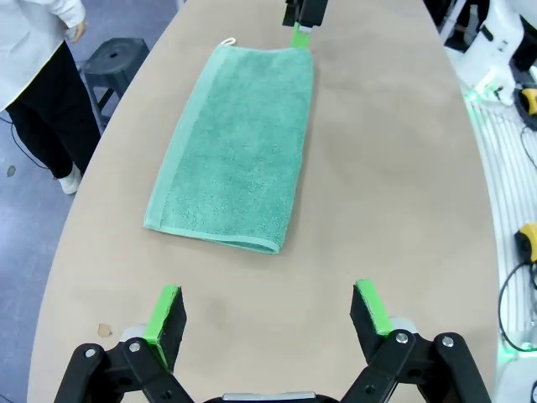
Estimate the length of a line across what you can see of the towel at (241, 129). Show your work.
Actual size ~ 18.0 cm
Endpoints: (180, 117), (304, 143)
Size in pixels = sqrt((304 - 180)**2 + (143 - 117)**2) = 127 px
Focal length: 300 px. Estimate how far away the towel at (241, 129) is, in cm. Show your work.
Distance from the camera = focal length * actual size / size in pixels = 300 * 18.0 / 127 = 42.5 cm
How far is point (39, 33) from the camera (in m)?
0.554
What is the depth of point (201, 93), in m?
0.437
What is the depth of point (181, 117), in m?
0.417
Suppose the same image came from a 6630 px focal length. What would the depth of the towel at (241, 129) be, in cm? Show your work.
Distance from the camera = focal length * actual size / size in pixels = 6630 * 18.0 / 127 = 939.7 cm
